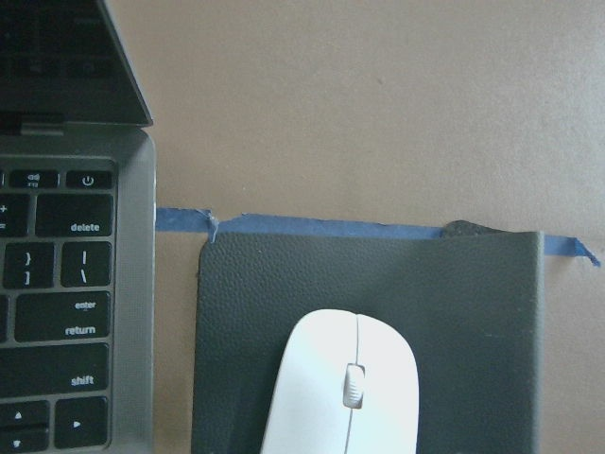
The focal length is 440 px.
Q1. camera to point [581, 330] distance pls
Use meters. Round it. Just the number.
A1. 0.21

Q2. camera to point [341, 307] distance pls
Use meters. Round it. Just the number.
A2. 0.19

Q3. camera to point [430, 220] distance pls
Use meters. Round it. Just the number.
A3. 0.21

Q4. camera to point [13, 407] distance pls
Use meters. Round it. Just the number.
A4. 0.15

Q5. camera to point [285, 26] distance pls
Use meters. Round it. Just the number.
A5. 0.21

Q6. camera to point [148, 100] distance pls
Use meters. Round it. Just the number.
A6. 0.19

Q7. Could you estimate how far point [126, 25] is from the camera (meters)? Round it. Just the number.
A7. 0.19

Q8. distance point [285, 26] and point [13, 407]
Use meters. Round it. Just the number.
A8. 0.19

